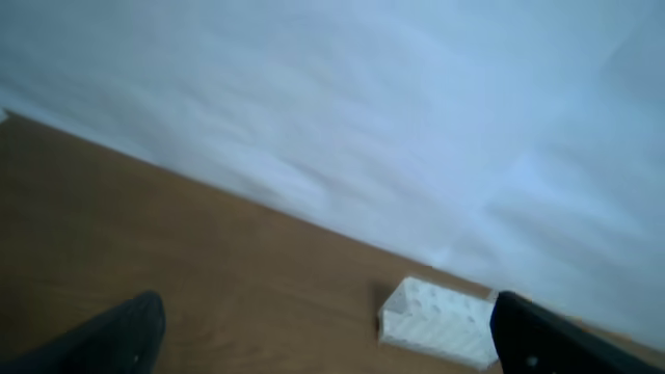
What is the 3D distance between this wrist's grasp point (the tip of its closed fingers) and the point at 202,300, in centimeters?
40.2

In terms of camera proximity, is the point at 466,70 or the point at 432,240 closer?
the point at 466,70

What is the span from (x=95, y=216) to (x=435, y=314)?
1.651 ft

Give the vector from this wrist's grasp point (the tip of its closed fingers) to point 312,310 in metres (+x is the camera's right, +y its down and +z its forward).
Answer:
(-0.019, 0.144, 0.398)

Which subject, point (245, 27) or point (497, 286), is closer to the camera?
point (245, 27)

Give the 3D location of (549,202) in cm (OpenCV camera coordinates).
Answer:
(37.5, 2.4, 56.0)

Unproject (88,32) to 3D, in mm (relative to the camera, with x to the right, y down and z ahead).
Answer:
(-353, -232, 499)

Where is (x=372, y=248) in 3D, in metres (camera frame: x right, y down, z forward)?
(0.091, 0.118, 0.652)

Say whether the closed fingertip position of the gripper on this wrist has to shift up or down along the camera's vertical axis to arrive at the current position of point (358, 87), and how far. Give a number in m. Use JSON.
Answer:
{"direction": "up", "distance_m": 0.184}

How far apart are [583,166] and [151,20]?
0.686 metres

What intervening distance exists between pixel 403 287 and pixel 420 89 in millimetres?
285

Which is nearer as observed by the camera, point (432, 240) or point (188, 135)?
point (188, 135)

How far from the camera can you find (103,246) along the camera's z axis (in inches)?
17.87

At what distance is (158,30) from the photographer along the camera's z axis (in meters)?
0.485

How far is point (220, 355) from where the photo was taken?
399mm

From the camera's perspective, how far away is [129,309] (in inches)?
3.29

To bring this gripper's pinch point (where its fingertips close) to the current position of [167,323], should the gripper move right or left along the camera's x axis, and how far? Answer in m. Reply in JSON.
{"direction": "left", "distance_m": 0.192}

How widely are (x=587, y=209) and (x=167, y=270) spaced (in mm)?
667

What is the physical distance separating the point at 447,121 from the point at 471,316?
286 millimetres

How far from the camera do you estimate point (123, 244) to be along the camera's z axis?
46.8 centimetres

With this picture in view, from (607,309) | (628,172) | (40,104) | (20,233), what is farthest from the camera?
(607,309)

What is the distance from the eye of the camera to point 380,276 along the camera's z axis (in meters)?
0.601

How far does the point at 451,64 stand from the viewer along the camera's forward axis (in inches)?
18.38

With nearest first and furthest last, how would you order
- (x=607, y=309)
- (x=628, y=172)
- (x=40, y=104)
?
(x=628, y=172) → (x=40, y=104) → (x=607, y=309)

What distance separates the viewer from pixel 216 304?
447 mm

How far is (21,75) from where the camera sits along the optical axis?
0.552 metres

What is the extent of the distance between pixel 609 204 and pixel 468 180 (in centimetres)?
23.3
